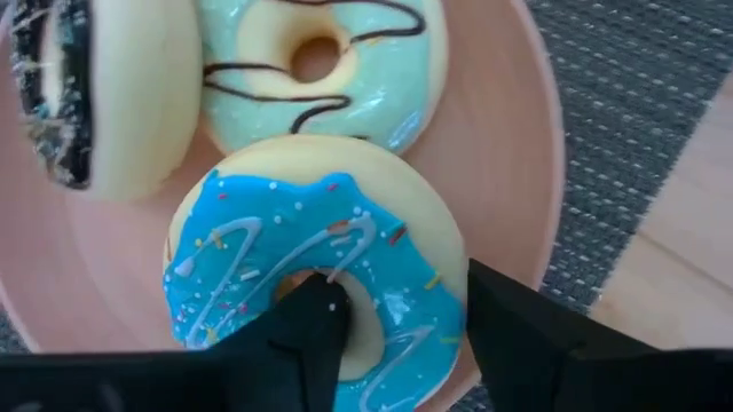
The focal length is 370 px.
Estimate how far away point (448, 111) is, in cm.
12.3
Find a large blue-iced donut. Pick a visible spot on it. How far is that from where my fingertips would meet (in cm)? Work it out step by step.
Where the fingertips would meet: at (404, 271), depth ≈ 10.9 cm
Large blue-iced donut: at (315, 269), depth ≈ 8.5 cm
Forward = object depth − fingertip depth = 8.5 − 10.9 = -2.4 cm
Right of the fingertips ≈ -2.2 cm
Down from the fingertips ≈ -0.5 cm
Straight-line distance = √(forward² + right² + down²) = √((-2.4)² + (-2.2)² + (-0.5)²) = 3.3 cm
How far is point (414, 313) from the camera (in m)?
0.085
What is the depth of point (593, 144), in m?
0.126
